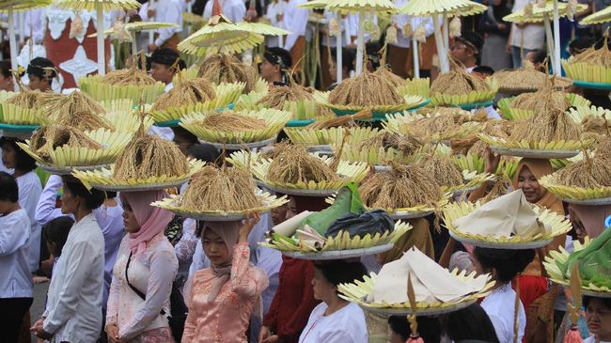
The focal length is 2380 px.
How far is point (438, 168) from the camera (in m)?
13.023
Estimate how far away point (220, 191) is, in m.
11.562
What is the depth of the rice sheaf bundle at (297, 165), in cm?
1252.3
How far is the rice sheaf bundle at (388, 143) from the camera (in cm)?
1384.4
